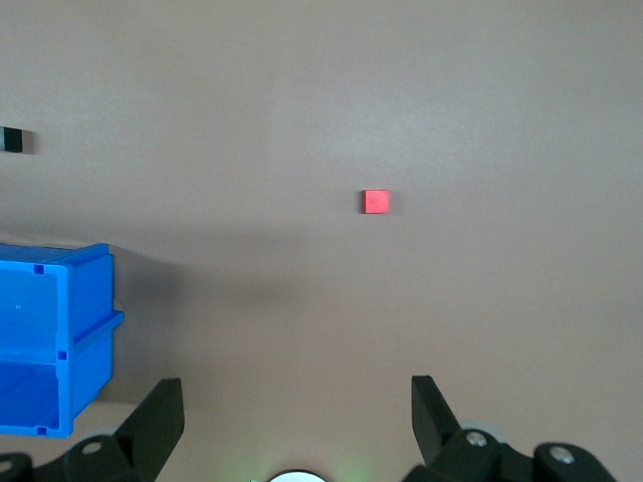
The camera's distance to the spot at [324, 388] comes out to 683 mm.
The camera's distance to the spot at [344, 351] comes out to 670 mm.
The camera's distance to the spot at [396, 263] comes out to 642 mm.
